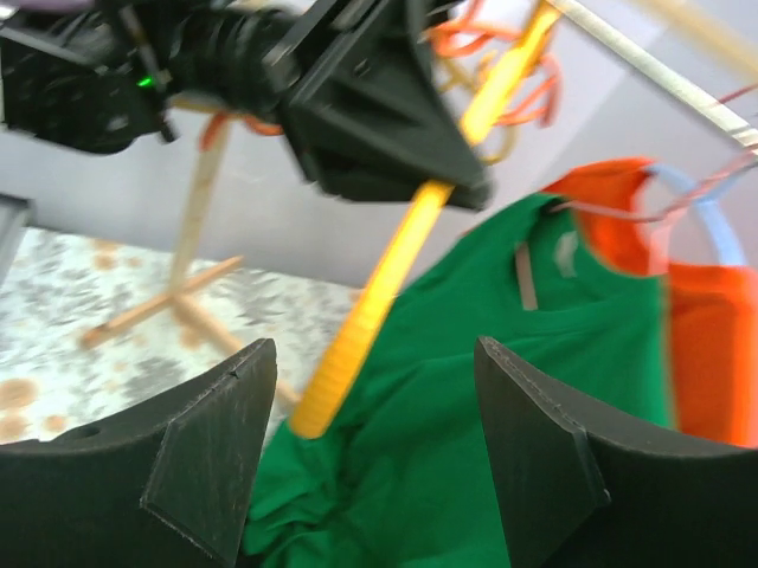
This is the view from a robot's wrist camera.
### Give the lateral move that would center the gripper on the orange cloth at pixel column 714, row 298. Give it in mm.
right 192

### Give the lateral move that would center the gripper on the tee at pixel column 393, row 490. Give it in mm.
right 16

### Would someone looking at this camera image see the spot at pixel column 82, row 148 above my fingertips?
yes

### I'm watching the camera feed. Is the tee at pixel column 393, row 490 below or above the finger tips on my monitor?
below

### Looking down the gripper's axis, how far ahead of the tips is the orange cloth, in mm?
84

